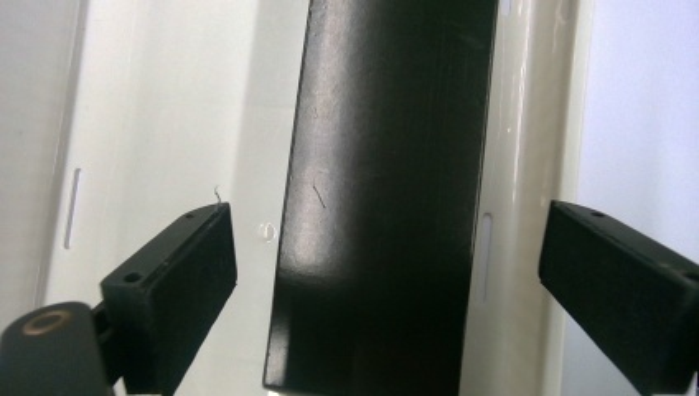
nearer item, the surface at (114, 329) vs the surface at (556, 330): the surface at (114, 329)
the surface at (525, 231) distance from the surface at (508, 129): 4.1 centimeters
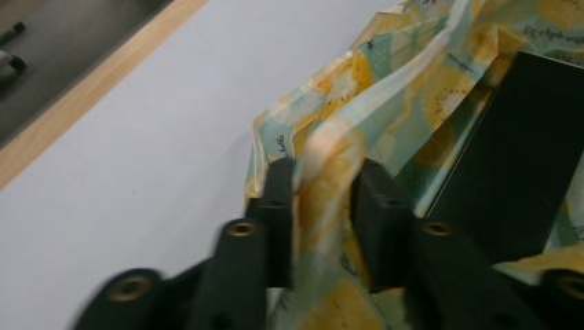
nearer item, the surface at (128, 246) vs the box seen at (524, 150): the box seen at (524, 150)
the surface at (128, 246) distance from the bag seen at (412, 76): 22.0 centimeters
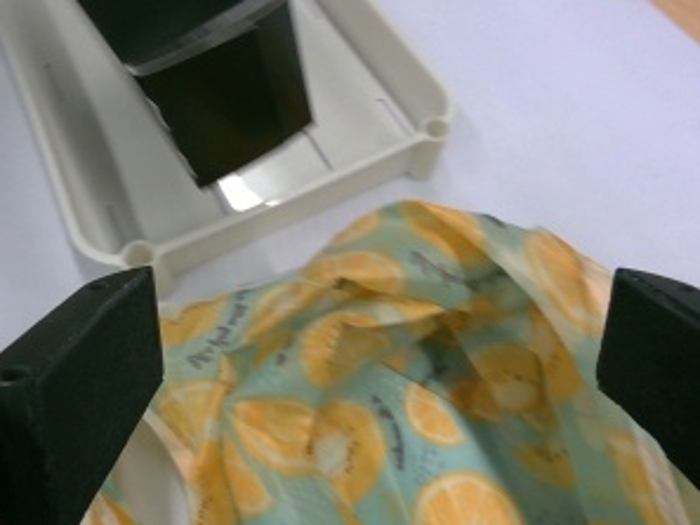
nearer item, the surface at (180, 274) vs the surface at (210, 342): the surface at (210, 342)
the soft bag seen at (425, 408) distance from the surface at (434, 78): 17.7 centimeters
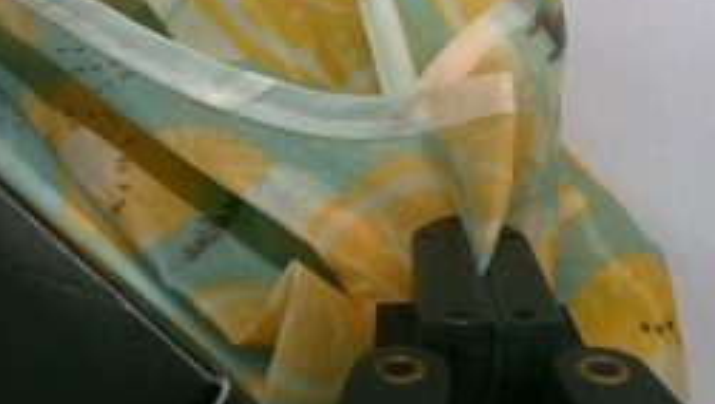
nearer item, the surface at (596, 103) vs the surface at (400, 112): the surface at (400, 112)
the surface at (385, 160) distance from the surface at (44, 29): 7.3 centimeters
